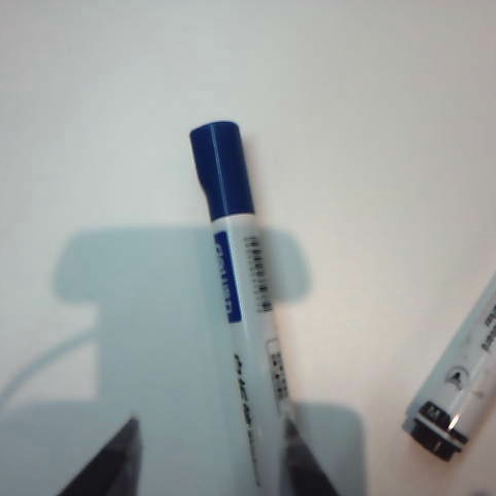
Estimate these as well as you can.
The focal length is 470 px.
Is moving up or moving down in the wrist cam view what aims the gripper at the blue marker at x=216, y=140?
Move up in the image.

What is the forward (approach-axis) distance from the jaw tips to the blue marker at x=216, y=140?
It's 82 millimetres.

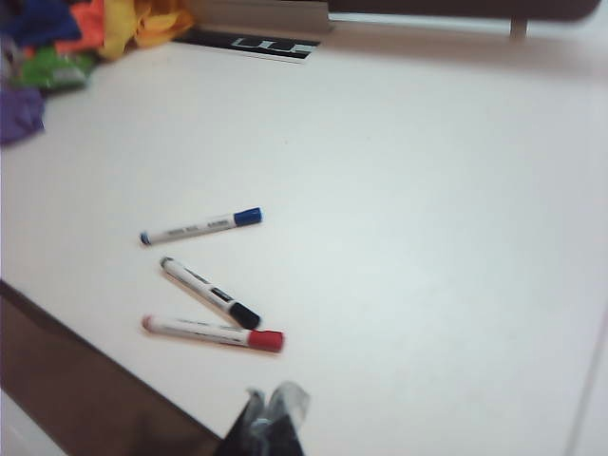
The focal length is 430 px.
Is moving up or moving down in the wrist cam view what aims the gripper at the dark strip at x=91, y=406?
Move down in the image.

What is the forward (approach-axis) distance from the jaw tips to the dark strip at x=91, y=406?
It's 188 millimetres.

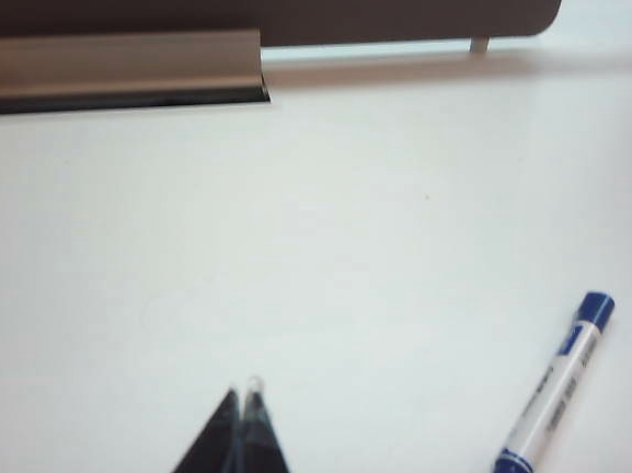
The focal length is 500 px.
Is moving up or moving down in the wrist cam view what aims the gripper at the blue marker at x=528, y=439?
Move down in the image.

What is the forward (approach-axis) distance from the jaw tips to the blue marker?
It's 83 millimetres.

